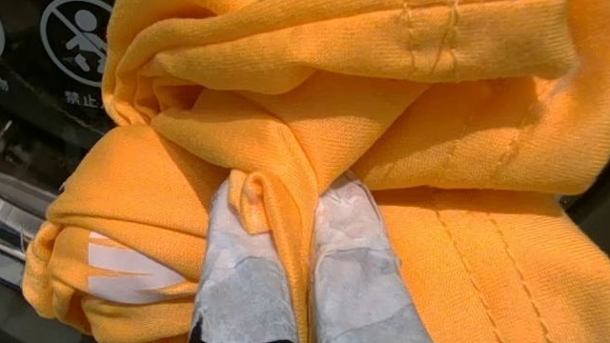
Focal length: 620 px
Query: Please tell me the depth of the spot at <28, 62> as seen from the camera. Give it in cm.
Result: The depth is 31.9 cm.
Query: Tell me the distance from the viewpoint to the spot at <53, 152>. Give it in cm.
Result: 37.1 cm.
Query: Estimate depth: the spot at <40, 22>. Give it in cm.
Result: Maybe 30.0 cm.
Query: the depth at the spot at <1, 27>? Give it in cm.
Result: Roughly 30.6 cm from the viewpoint.
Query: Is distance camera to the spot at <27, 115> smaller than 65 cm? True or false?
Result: true
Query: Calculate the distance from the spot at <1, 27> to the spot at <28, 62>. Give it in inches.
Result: The distance is about 0.9 in.
